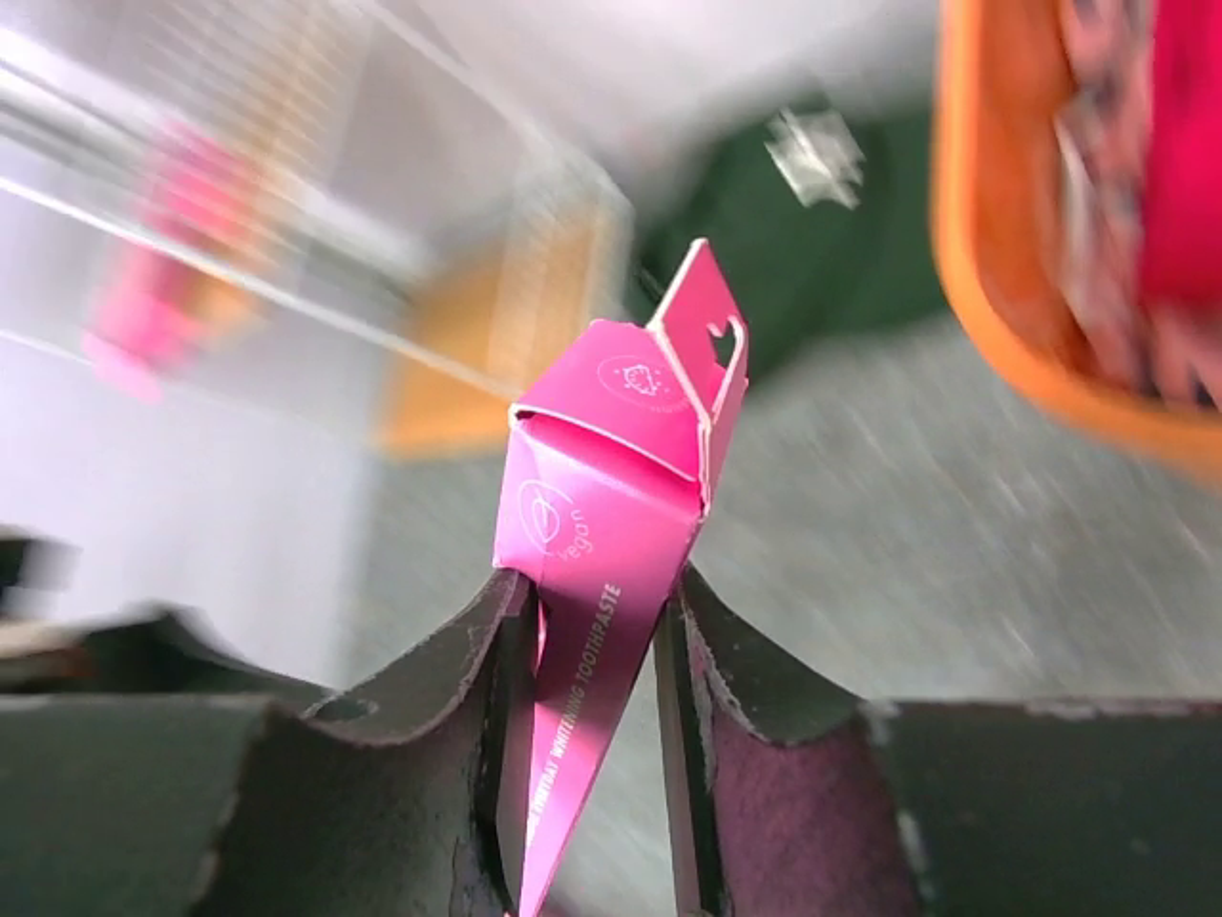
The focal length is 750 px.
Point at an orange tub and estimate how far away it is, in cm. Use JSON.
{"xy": [1003, 81], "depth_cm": 24.6}
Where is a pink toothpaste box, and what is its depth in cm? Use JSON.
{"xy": [621, 430], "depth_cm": 10.8}
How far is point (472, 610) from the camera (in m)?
0.108
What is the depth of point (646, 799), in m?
0.444
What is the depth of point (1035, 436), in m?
0.344
